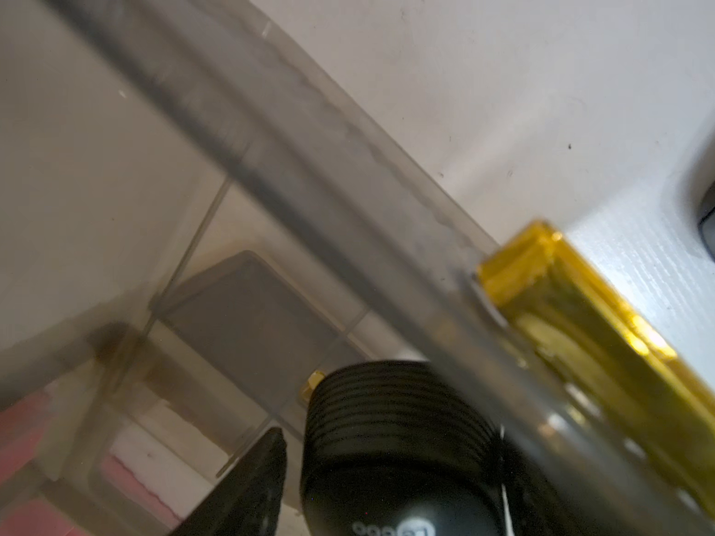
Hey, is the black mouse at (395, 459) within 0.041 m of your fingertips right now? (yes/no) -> yes
